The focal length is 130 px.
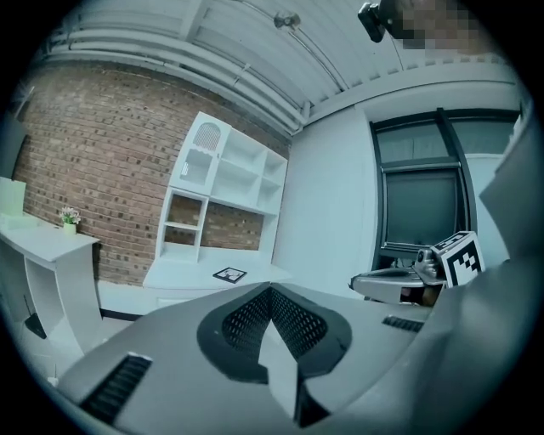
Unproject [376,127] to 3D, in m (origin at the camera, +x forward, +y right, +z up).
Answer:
(1.253, 1.433, 1.230)

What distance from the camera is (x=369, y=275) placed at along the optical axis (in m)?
0.160

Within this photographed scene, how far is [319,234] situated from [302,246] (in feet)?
0.804

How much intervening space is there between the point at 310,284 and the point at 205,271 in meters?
1.014

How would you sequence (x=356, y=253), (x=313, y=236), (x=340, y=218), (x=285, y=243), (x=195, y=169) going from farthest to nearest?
(x=285, y=243)
(x=313, y=236)
(x=340, y=218)
(x=356, y=253)
(x=195, y=169)

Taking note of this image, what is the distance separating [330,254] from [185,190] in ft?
4.351

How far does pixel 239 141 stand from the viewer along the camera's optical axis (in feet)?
3.700

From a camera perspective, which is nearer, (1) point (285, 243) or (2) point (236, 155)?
(2) point (236, 155)

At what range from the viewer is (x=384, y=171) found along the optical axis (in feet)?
3.612

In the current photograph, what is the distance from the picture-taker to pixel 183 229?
1.038m

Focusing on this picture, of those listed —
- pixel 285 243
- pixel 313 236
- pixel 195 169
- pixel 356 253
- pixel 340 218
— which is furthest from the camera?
pixel 285 243

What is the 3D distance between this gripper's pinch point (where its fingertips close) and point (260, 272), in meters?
0.944

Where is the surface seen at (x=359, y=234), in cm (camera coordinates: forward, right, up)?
(99.0, 75.4, -14.7)

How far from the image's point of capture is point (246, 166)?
1.309m

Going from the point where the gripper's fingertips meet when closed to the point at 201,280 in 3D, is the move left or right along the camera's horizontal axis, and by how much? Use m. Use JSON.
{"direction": "left", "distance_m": 0.394}

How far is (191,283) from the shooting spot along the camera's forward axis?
0.551 metres

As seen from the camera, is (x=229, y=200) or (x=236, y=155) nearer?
(x=229, y=200)

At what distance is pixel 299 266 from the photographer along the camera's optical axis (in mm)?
1363

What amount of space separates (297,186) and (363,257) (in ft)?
3.732

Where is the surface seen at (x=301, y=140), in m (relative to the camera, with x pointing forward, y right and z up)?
(1.789, 0.446, 1.189)

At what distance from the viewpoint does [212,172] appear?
2.941 feet

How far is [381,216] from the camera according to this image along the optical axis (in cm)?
104.3

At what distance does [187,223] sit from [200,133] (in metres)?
0.778

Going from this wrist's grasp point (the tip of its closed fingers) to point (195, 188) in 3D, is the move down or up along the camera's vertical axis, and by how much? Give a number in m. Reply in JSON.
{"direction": "up", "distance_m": 0.260}

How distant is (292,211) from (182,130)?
153.5 centimetres

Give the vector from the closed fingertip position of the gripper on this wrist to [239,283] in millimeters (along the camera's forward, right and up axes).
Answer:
(588, -204, -339)

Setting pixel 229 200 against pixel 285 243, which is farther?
pixel 285 243
